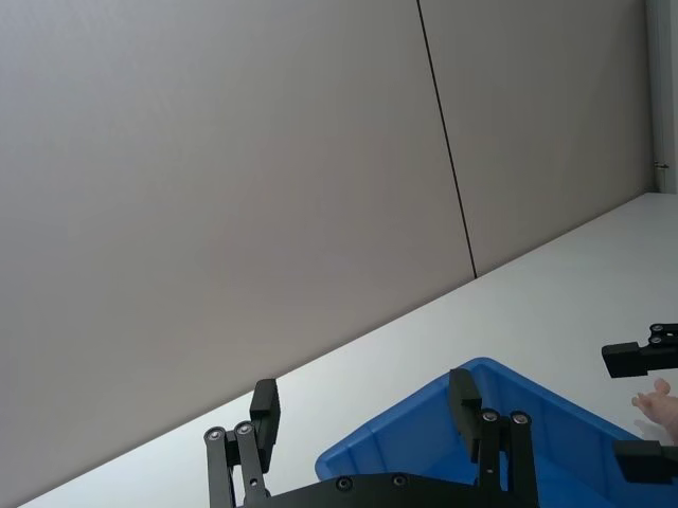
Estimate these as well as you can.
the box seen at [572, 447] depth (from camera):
305 millimetres
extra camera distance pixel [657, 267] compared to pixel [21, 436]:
87 millimetres
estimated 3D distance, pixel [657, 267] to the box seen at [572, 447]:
379 millimetres
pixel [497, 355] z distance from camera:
486 millimetres
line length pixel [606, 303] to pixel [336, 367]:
351 millimetres
